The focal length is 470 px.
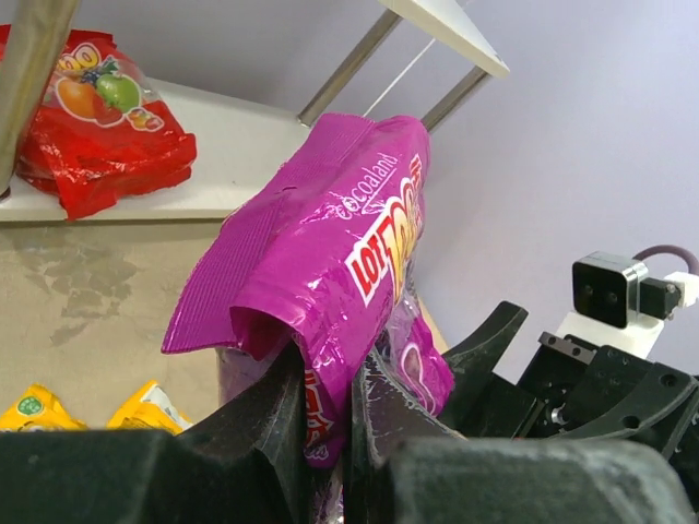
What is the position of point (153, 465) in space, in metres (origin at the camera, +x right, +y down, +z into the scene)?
(-0.013, 0.014, 0.032)

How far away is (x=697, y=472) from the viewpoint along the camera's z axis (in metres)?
0.292

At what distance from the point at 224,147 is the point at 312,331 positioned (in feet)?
1.750

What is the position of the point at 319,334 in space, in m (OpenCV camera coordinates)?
(-0.006, 0.015, 0.100)

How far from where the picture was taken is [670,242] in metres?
0.618

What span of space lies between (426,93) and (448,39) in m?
0.424

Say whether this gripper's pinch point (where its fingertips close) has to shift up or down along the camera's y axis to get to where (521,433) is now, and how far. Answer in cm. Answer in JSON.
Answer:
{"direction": "down", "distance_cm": 8.3}

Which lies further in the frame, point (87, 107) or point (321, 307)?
point (87, 107)

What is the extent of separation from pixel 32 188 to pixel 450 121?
65.0 centimetres

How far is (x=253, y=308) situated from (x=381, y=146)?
7.8cm

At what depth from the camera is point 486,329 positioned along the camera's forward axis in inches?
13.29

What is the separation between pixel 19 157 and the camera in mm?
349

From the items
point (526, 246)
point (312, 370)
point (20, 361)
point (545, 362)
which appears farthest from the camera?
point (526, 246)

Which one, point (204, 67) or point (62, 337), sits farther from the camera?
point (204, 67)

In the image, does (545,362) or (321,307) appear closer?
(321,307)

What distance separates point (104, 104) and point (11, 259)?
157 millimetres

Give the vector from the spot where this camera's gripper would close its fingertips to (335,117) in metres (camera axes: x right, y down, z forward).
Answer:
(-0.001, -0.080, 0.026)

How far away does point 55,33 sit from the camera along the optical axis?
0.278m

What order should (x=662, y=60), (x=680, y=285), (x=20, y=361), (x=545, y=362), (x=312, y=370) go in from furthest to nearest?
(x=662, y=60)
(x=20, y=361)
(x=545, y=362)
(x=680, y=285)
(x=312, y=370)

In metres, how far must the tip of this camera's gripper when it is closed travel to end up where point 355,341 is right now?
0.040

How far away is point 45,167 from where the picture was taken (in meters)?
0.351

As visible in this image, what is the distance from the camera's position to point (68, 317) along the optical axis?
0.411 m

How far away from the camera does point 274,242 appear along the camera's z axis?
0.116 m

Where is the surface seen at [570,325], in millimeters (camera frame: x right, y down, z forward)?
(153, 44, 320)

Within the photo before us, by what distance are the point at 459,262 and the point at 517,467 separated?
81.2 cm

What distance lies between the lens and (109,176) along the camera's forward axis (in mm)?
379

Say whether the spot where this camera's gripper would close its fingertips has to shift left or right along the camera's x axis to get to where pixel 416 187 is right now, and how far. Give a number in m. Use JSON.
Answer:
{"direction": "right", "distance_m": 0.027}
